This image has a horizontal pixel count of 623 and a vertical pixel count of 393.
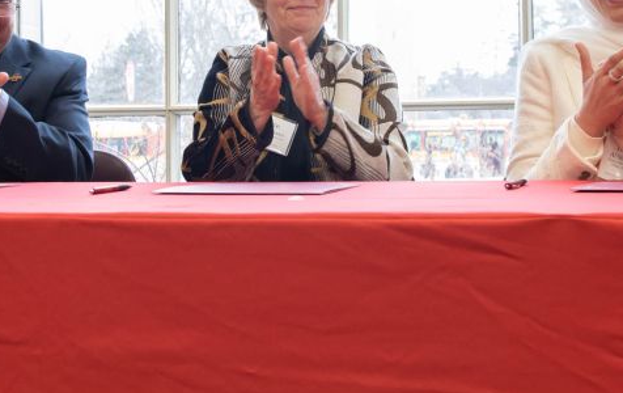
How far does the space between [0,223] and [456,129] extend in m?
1.89

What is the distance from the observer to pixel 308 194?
115 cm

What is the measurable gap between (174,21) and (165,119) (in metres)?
0.30

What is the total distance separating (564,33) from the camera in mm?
2031

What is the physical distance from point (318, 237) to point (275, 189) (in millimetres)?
346

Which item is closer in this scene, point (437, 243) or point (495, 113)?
point (437, 243)

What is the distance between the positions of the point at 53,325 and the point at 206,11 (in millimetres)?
2003

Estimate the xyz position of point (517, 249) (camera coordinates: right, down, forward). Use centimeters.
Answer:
(18, 5, 86)

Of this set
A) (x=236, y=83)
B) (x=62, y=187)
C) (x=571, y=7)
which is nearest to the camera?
(x=62, y=187)

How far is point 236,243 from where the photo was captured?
91cm

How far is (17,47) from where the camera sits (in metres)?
2.15

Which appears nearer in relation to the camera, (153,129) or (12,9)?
(12,9)

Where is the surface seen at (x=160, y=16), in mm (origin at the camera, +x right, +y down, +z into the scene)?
(-458, -545, 2858)

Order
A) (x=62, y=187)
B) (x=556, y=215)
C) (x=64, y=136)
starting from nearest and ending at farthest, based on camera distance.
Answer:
(x=556, y=215)
(x=62, y=187)
(x=64, y=136)

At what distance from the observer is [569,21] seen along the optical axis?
8.59 ft

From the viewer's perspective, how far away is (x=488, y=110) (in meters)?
2.68

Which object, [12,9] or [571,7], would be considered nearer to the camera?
[12,9]

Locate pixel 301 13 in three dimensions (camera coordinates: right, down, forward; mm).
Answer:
(-23, -422, 2184)

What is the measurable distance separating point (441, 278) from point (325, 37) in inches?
56.8

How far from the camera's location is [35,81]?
2086 mm

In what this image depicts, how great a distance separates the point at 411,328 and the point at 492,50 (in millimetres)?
1899

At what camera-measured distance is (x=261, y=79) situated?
5.89ft

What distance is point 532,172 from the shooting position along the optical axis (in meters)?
1.76
